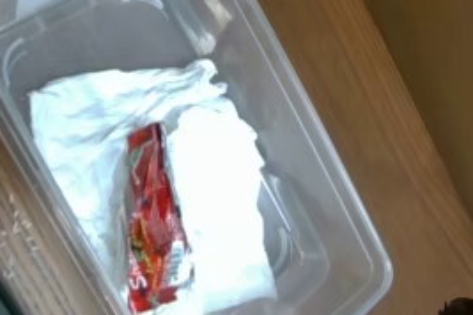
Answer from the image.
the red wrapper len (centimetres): 13.0
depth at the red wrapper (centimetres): 41.3
